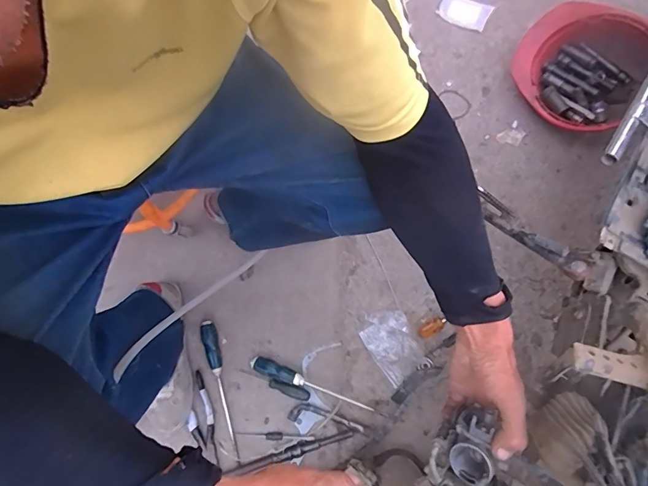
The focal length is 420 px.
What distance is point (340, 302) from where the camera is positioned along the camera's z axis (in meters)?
0.82

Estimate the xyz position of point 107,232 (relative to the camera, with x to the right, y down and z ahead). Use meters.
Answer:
(-0.239, -0.012, 0.458)

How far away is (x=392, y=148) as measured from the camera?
0.38m

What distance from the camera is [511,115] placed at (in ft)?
2.98

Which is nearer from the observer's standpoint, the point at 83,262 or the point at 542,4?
the point at 83,262

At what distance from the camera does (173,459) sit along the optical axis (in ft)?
1.00

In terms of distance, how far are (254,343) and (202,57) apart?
0.57m

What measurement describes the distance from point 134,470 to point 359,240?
0.62m

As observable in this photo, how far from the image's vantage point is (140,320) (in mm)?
599

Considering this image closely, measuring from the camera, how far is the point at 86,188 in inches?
16.12

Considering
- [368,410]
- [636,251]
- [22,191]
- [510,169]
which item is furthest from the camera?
[510,169]

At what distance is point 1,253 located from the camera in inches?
15.26

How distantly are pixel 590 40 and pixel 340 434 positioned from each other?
3.072 ft

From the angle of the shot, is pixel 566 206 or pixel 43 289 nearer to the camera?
pixel 43 289

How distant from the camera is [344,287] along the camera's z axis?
2.705 feet

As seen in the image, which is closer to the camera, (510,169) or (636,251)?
(636,251)

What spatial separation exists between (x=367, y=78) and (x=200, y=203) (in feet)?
1.95

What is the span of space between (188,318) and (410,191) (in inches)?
22.14

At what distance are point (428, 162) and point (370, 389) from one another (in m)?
0.53

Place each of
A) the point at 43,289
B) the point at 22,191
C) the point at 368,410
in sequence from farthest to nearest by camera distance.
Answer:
the point at 368,410
the point at 43,289
the point at 22,191

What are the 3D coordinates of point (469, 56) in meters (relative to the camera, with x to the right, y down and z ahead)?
(0.328, -0.421, 0.937)

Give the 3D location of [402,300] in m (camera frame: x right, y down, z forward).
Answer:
(0.157, 0.114, 0.826)

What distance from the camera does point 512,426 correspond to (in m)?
0.41
